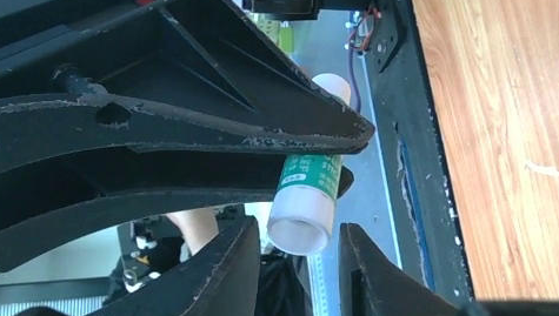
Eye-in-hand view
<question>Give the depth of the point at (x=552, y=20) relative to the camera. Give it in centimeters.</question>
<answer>Around 28.5 cm</answer>
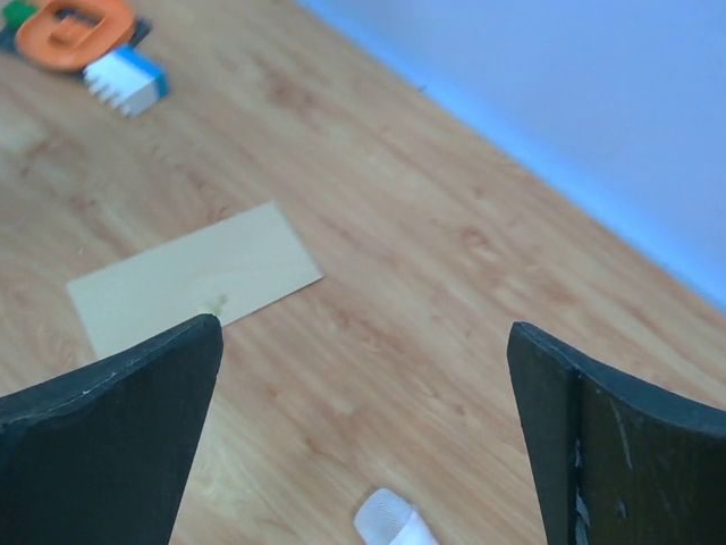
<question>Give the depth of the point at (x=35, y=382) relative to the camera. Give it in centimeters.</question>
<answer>Around 42.4 cm</answer>
